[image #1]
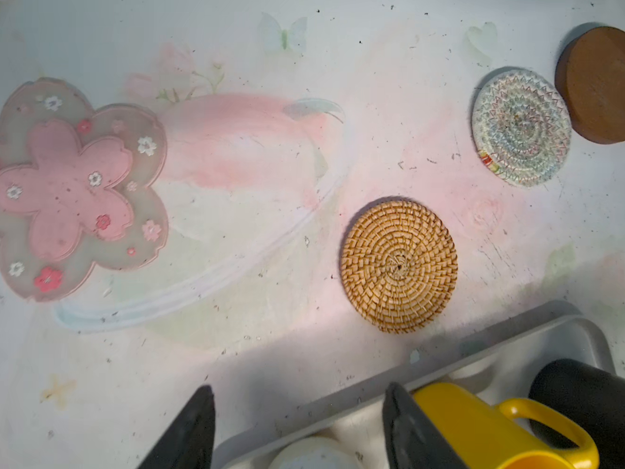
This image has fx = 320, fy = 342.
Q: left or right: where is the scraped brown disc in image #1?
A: right
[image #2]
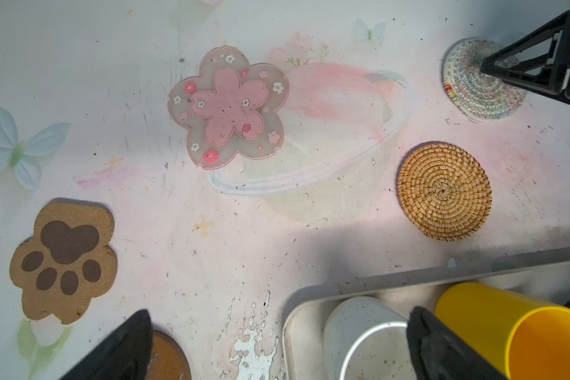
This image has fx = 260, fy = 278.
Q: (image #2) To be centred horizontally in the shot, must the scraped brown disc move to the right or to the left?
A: right
